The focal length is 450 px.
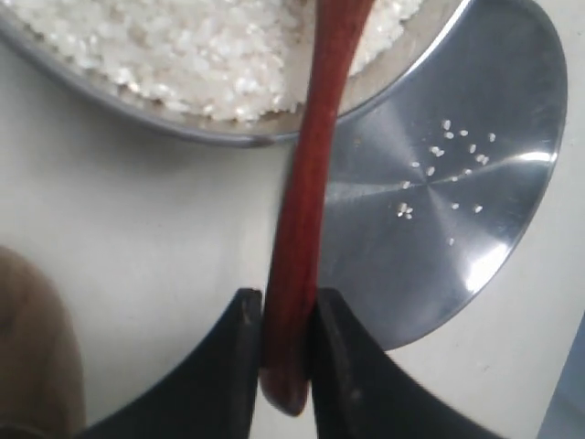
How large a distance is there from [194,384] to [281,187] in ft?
0.43

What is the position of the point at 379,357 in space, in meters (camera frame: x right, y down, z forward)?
(0.016, 0.029, 0.084)

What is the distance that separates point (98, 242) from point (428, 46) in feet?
0.42

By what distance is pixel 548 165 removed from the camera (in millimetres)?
286

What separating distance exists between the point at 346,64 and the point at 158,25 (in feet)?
0.13

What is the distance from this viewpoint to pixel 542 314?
442mm

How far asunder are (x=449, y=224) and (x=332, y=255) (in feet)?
0.29

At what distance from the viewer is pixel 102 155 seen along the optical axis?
151mm

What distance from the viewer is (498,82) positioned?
0.24m

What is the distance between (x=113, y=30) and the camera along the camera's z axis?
86mm

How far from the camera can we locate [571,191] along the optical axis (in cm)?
36.0

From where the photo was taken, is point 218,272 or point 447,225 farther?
point 447,225

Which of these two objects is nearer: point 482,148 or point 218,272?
point 218,272

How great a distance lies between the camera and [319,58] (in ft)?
0.33

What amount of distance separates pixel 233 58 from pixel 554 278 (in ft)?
1.39

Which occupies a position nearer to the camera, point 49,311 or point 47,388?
point 47,388

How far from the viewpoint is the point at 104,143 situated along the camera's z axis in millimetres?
150

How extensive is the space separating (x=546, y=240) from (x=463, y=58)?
0.720 feet

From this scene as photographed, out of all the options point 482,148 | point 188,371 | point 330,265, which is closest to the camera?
point 188,371

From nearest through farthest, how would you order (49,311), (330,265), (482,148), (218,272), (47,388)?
(47,388) < (49,311) < (218,272) < (330,265) < (482,148)

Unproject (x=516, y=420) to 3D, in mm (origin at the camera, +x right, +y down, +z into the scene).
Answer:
(278, 270, 560)

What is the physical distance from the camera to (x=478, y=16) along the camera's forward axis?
0.688 feet

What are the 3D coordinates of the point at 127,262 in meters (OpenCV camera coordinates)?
(-0.063, 0.024, 0.173)
